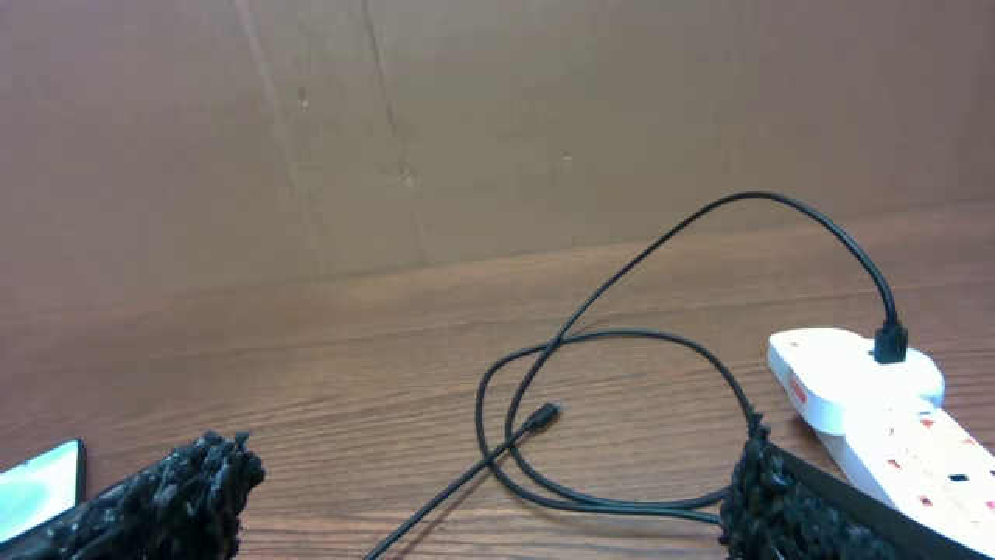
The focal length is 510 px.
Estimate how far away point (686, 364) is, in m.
0.390
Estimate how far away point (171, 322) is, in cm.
63.4
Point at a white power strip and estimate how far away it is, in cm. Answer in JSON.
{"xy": [913, 461], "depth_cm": 25.4}
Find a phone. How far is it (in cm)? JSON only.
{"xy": [42, 483], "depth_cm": 38.4}
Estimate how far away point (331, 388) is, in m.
0.446
